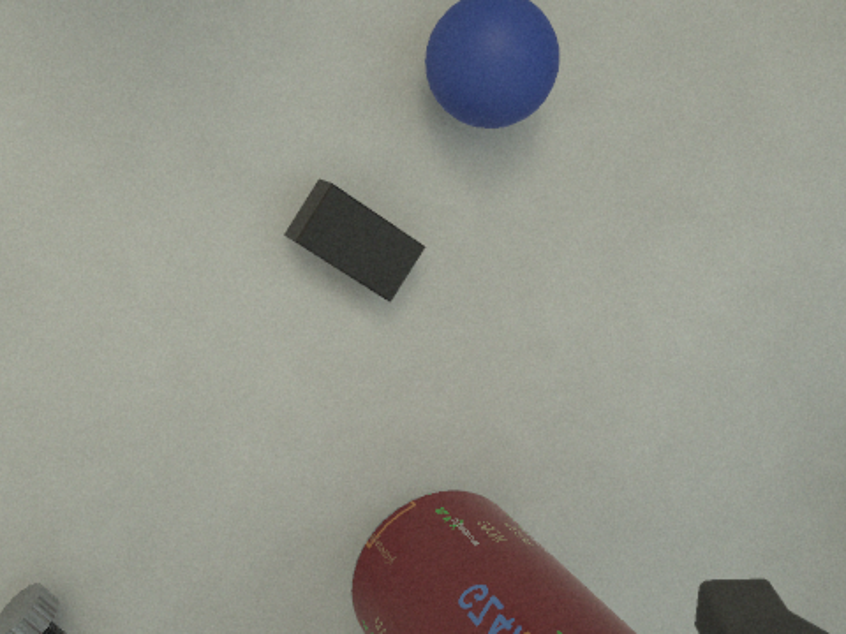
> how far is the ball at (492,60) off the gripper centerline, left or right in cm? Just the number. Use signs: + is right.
4.4
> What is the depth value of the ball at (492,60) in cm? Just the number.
25.5
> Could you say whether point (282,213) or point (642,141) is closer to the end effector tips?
point (282,213)
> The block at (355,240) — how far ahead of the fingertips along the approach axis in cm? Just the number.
17.7
